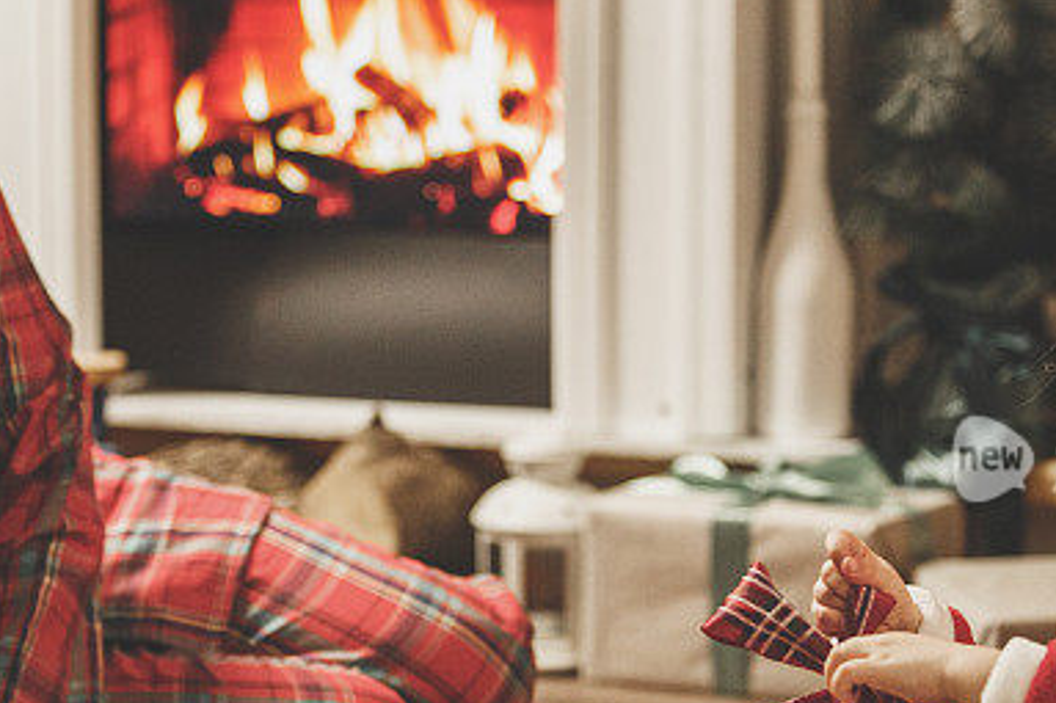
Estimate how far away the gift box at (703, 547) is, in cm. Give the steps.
Edge pixels: (578, 528), (959, 547)
Real size ≈ 33.7 cm
Size in the image = sqrt((959 - 578)^2 + (547 - 528)^2) = 381 px
Focal length ≈ 4400 px
Depth = focal length * real size / size in the image = 4400 * 33.7 / 381 = 389.2 cm
